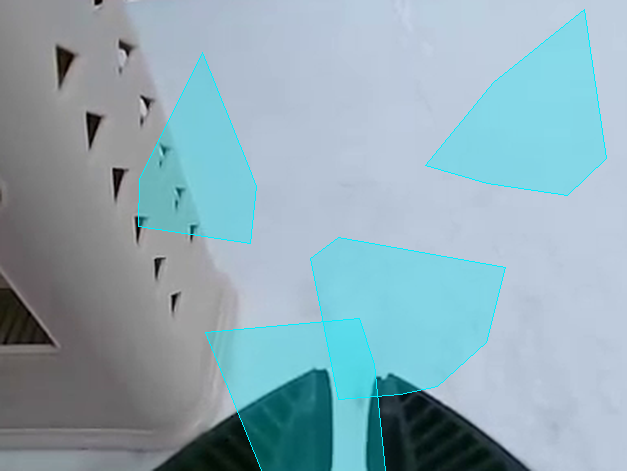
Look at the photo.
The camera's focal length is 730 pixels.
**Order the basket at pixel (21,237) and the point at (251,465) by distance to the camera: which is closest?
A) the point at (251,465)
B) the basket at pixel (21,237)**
A

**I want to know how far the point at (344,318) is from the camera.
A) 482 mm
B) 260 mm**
B

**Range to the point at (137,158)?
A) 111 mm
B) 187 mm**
B

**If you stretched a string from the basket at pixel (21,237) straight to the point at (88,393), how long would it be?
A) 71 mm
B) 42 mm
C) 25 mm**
A

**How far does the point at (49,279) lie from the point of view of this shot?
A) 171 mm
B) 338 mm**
A

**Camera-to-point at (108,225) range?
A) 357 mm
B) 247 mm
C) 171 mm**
C

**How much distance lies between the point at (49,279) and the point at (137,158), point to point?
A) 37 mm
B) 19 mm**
A

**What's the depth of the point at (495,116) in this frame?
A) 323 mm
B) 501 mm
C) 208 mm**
A

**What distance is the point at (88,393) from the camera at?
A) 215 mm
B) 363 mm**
A

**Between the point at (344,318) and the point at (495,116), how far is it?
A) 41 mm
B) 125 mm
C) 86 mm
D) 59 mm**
B

